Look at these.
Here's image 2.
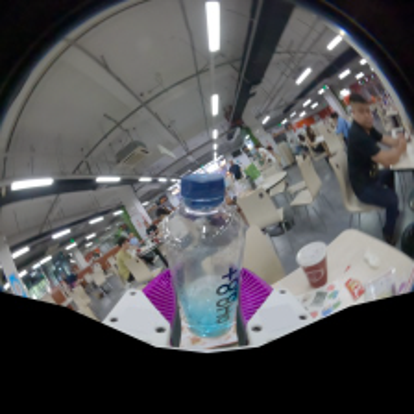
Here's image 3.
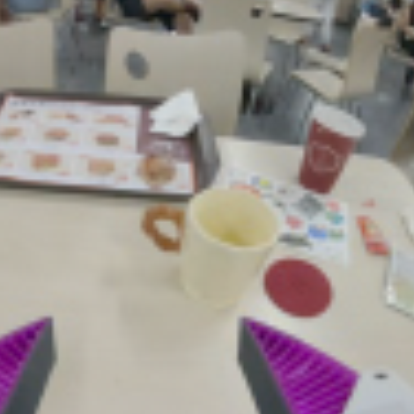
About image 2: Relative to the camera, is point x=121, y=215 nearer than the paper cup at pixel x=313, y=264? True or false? false
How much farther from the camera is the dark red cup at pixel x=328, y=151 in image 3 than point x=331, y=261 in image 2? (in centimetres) 17.8
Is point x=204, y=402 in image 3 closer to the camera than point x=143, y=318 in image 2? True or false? false
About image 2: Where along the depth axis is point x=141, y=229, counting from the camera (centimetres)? 692.1
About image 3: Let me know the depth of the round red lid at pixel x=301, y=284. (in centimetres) 46.2
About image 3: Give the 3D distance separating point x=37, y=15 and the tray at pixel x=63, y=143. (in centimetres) 224.5
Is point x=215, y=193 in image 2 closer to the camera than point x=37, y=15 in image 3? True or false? true
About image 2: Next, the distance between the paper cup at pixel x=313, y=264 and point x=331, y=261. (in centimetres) 16.9
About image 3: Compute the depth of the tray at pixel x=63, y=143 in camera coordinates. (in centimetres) 58.1
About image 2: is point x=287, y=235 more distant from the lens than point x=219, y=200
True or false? true
